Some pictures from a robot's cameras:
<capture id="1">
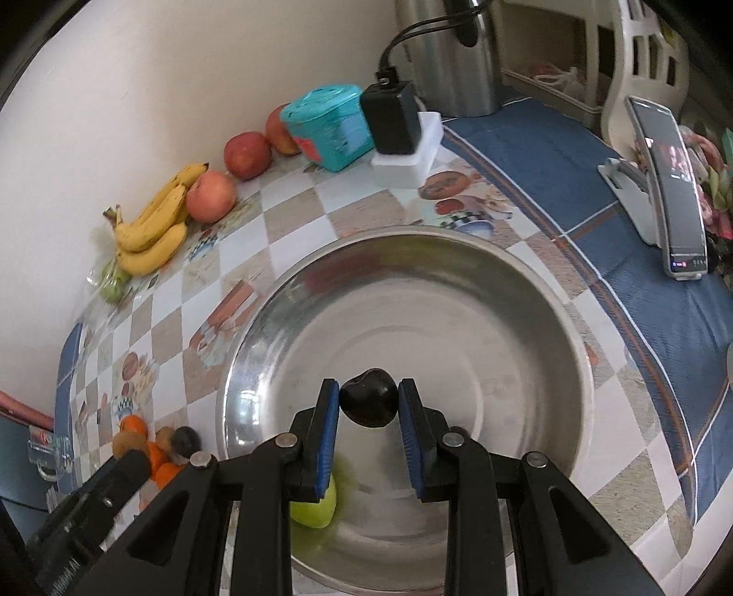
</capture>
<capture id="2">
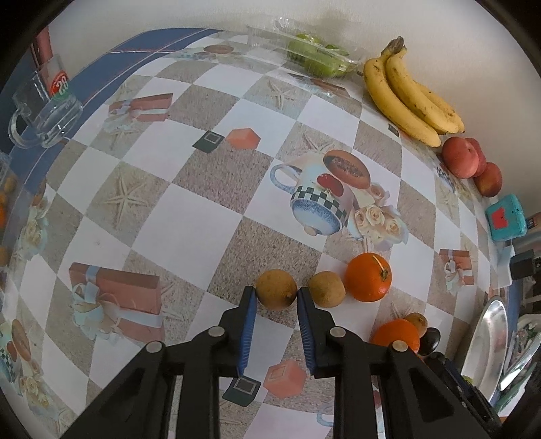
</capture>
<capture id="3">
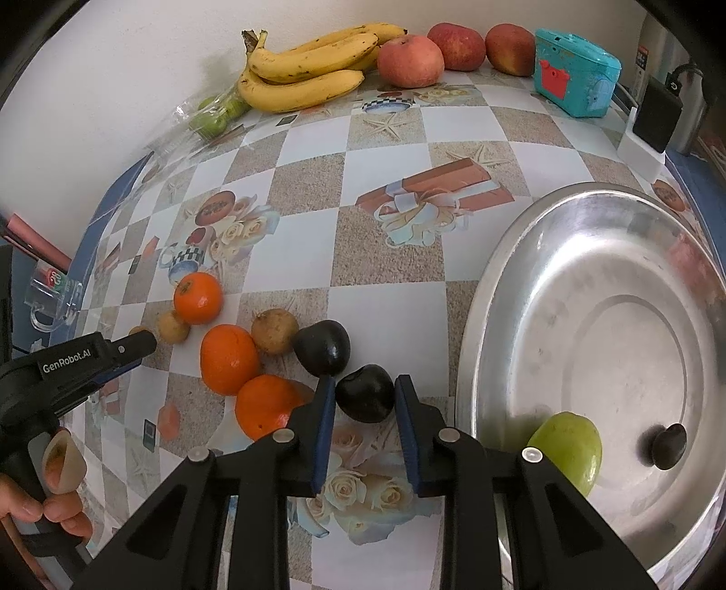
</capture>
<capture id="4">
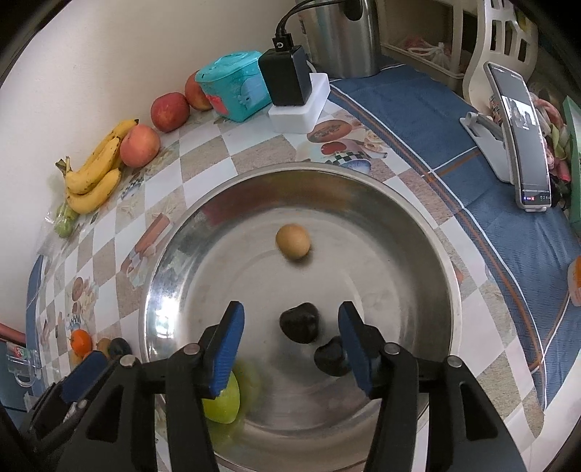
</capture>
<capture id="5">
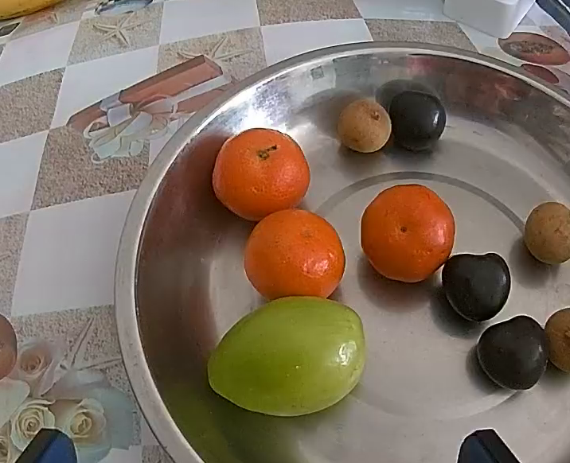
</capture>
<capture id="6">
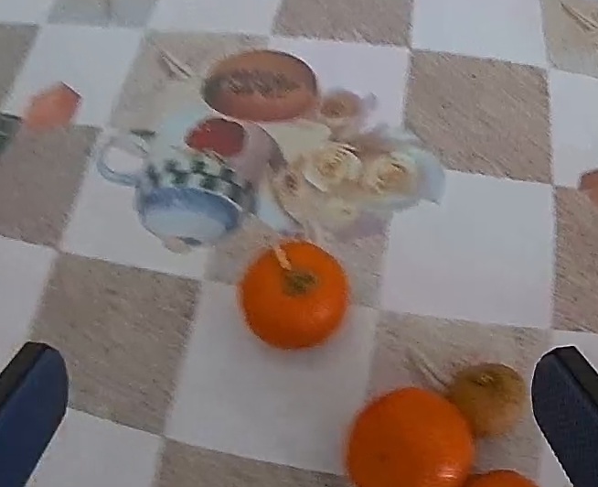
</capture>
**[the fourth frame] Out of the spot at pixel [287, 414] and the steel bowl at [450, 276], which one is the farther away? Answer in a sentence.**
The spot at pixel [287, 414] is further away.

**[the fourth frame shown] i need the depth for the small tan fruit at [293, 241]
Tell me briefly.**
Somewhere near 0.161 metres.

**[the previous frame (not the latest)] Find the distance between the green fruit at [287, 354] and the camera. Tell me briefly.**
0.147 metres or so.

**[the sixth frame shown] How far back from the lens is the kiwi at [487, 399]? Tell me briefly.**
Looks like 0.166 metres.

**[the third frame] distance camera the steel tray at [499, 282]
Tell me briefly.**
Depth: 0.108 metres.

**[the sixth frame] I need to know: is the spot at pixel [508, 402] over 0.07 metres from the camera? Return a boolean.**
True

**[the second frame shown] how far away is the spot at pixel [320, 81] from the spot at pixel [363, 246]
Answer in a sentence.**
I get 0.242 metres.

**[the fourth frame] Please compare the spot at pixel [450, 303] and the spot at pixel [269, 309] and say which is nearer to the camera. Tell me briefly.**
Should be the spot at pixel [450, 303].

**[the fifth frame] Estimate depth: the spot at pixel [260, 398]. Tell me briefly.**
0.146 metres or so.

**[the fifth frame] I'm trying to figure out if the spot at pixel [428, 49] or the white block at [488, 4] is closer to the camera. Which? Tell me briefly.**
Going with the spot at pixel [428, 49].

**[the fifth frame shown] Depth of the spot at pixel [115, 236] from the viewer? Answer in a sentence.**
Its depth is about 0.217 metres.

